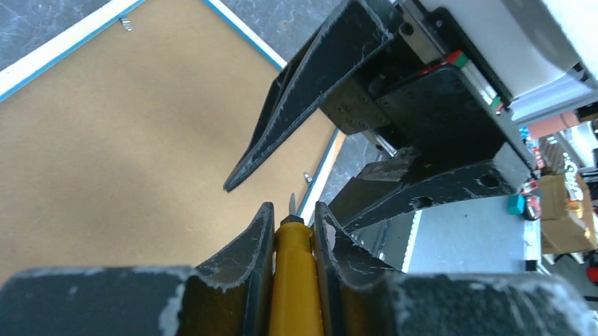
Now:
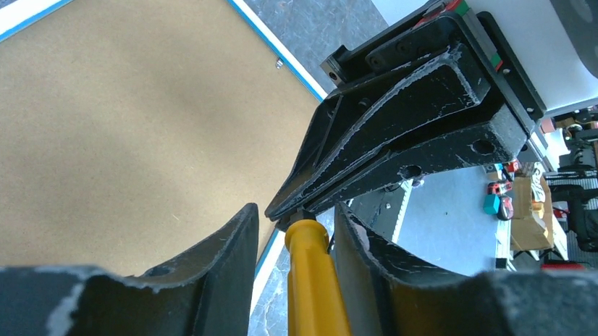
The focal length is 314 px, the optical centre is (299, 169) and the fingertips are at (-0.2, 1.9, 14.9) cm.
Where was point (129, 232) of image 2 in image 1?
[146, 244]
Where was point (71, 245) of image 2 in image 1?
[94, 258]
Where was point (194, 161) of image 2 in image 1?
[205, 176]
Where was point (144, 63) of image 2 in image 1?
[155, 89]
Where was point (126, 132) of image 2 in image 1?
[141, 153]
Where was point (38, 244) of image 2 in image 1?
[65, 258]
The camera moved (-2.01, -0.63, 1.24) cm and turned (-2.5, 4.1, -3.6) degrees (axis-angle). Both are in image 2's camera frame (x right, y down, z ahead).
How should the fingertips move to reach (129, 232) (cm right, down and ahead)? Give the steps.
In image 1: (146, 244)
Lens distortion: small
Without the rotation = (146, 244) rotated by (2.5, -4.1, 3.6) degrees = (115, 222)
Parallax in x = 115 - 129 = -14 px
Pixels from centre = 115 - 299 = -184 px
Depth = (focal length * move right - pixels from centre * move ahead) / parallax = (314 * (-2.01) - (-184) * 1.24) / (-14) = (-631.14 - (-228.16)) / (-14) = -402.98 / (-14) = 28.8 cm
Right of the camera: about -15.8 cm
Down from the camera: about 5.8 cm
Offset = (right, down, depth) - fingertips = (-15.8, 5.8, 28.8) - (-0.2, 1.9, 14.9) = (-15.6, 3.9, 13.9) cm
Between the fingers? no
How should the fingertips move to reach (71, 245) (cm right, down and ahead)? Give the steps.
In image 1: (94, 258)
Lens distortion: small
Without the rotation = (94, 258) rotated by (2.5, -4.1, 3.6) degrees = (58, 233)
Parallax in x = 58 - 71 = -13 px
Pixels from centre = 58 - 299 = -241 px
Depth = (focal length * move right - pixels from centre * move ahead) / parallax = (314 * (-2.01) - (-241) * 1.24) / (-13) = (-631.14 - (-298.84)) / (-13) = -332.3 / (-13) = 25.6 cm
Right of the camera: about -18.9 cm
Down from the camera: about 6.3 cm
Offset = (right, down, depth) - fingertips = (-18.9, 6.3, 25.6) - (-0.2, 1.9, 14.9) = (-18.7, 4.4, 10.7) cm
Between the fingers? no
